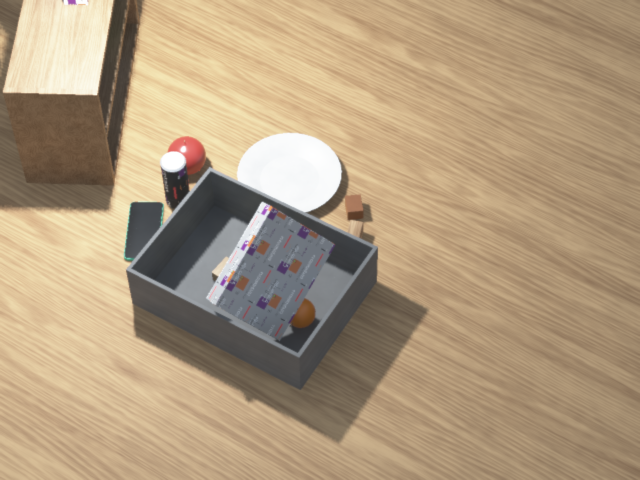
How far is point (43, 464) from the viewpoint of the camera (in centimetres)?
296.0

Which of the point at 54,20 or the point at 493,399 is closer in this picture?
the point at 493,399

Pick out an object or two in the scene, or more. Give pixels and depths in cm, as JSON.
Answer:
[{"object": "phone", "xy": [141, 226], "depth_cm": 328.0}, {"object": "block", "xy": [354, 207], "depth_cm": 327.7}]

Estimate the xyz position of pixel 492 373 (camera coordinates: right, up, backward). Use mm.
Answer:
(338, -262, -3067)

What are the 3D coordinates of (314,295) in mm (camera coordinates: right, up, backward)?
(-11, -113, -3178)

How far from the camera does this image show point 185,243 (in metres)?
3.259

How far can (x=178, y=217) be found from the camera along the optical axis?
317.8 cm

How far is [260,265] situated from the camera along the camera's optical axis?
301.0cm

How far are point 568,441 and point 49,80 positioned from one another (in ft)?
4.093

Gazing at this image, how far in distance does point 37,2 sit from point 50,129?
0.279 meters

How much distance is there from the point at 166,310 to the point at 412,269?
512 millimetres

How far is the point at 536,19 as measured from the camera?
363.2cm

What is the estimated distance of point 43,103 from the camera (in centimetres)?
314.9

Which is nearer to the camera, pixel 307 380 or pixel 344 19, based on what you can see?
pixel 307 380

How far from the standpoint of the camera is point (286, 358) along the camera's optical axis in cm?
298.3

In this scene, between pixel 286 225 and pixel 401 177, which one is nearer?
pixel 286 225

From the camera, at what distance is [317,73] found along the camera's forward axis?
3540 mm

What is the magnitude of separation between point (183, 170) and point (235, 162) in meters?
0.195
